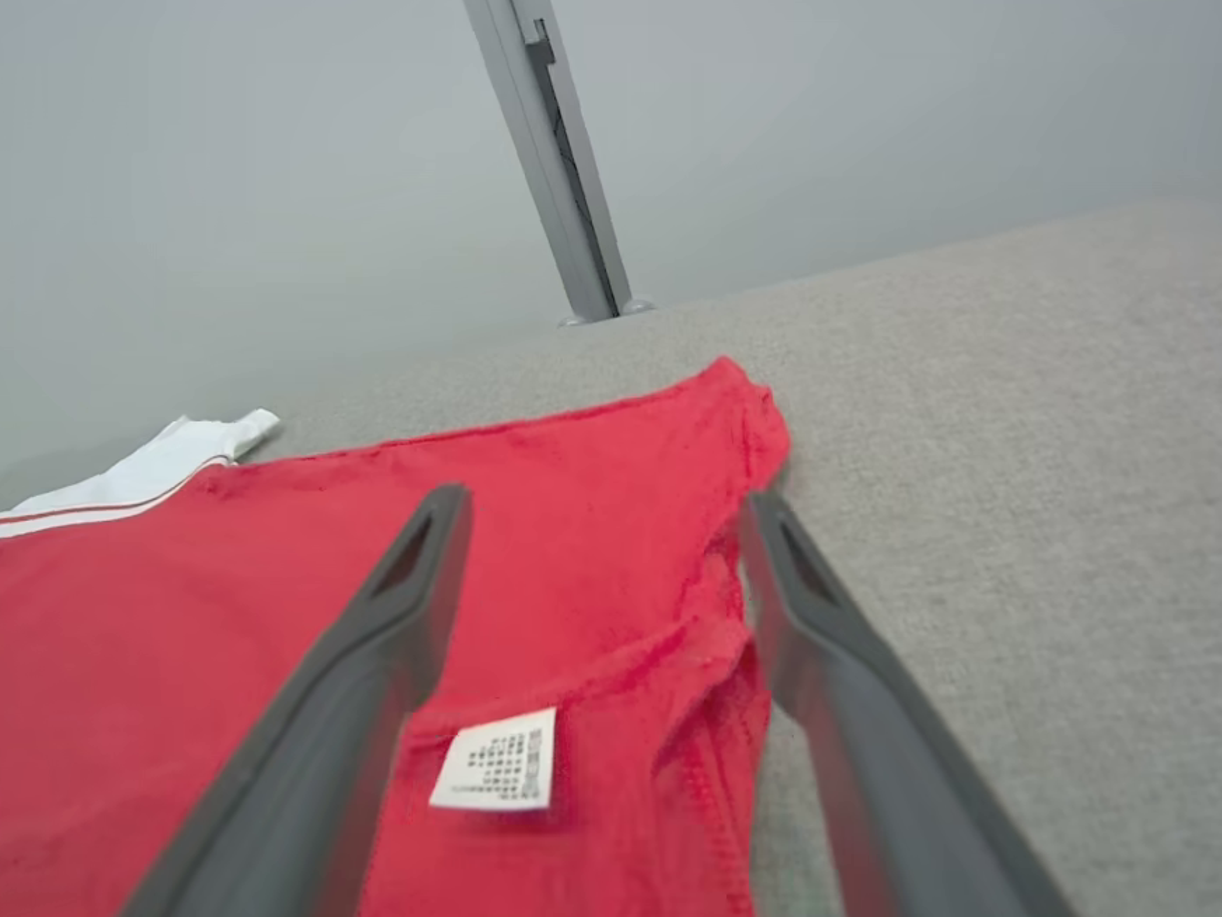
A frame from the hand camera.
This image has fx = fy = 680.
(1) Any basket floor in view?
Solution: no
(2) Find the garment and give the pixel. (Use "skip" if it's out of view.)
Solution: (182, 632)
